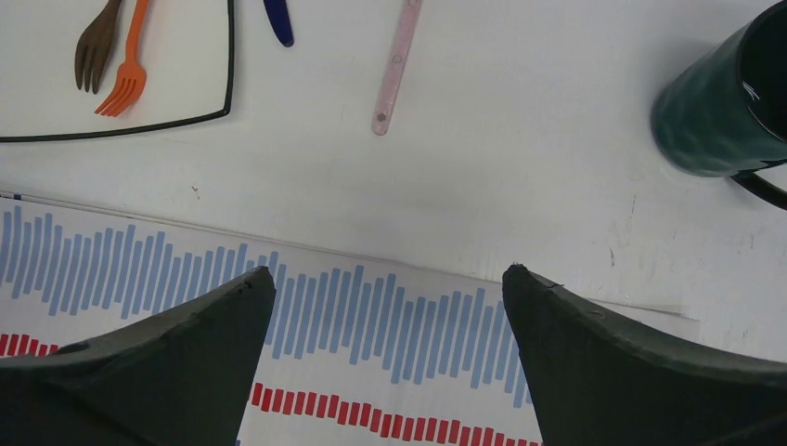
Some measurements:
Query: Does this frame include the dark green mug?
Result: Yep
